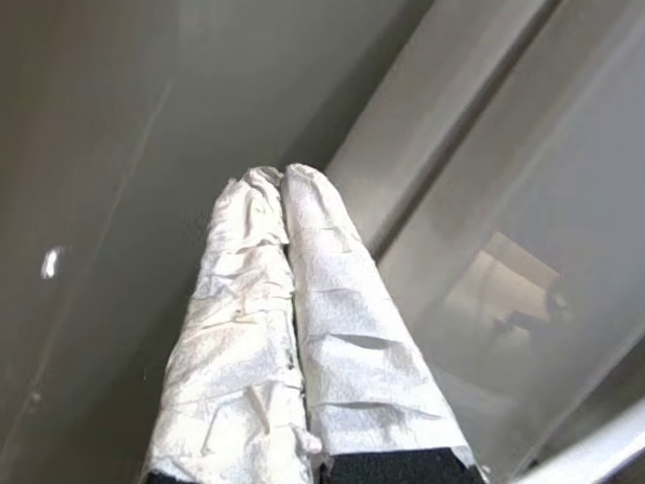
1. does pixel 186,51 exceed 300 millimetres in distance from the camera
no
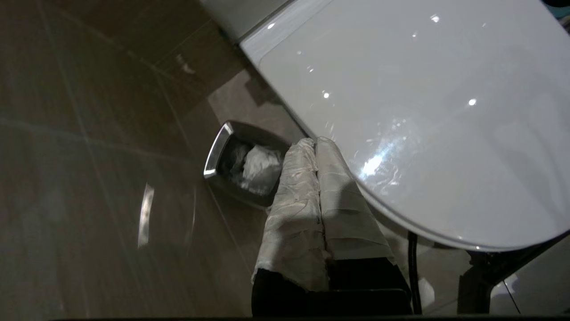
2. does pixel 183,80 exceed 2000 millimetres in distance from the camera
no
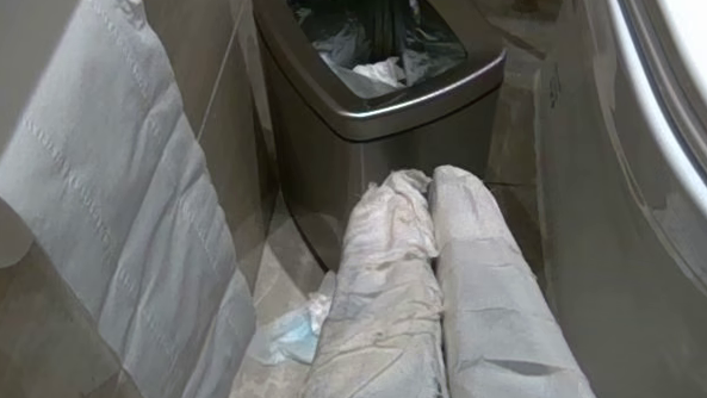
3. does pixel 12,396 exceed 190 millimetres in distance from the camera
yes
